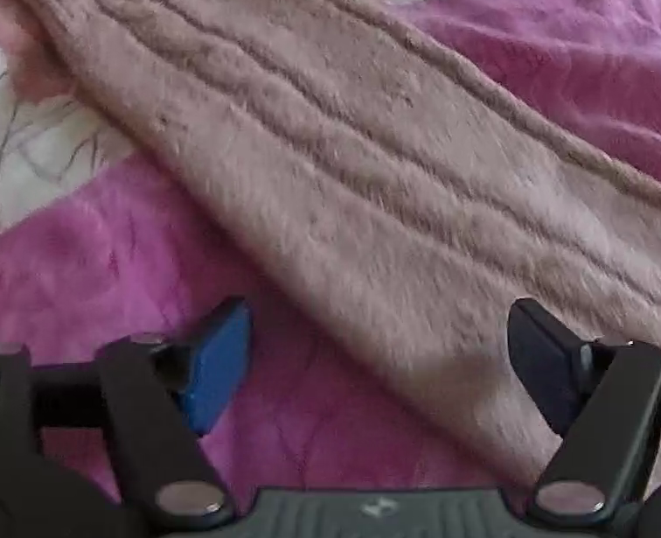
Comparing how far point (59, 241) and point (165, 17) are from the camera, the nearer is point (59, 241).
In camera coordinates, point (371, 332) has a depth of 16.5 centimeters.
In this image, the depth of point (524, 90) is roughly 23.5 centimeters.
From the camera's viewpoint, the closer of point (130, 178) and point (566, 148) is point (130, 178).
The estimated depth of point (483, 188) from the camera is 20.1 centimeters.
